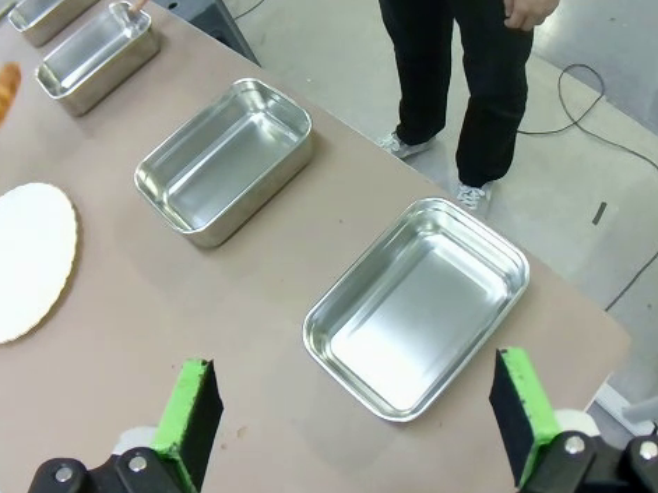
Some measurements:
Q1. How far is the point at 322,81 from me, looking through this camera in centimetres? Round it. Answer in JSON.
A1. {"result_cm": 182}

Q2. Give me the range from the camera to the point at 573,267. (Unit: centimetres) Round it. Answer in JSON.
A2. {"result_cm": 135}

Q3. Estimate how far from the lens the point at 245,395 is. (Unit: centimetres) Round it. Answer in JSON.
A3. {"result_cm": 46}

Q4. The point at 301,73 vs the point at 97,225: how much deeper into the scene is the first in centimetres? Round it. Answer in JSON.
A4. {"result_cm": 128}

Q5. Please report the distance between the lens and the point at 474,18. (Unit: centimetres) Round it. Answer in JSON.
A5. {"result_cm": 85}

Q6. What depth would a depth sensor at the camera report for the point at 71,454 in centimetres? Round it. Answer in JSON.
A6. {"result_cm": 46}

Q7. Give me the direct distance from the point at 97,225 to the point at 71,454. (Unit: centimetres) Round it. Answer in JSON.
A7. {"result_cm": 27}

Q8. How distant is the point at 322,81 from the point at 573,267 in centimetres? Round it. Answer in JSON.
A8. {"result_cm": 111}

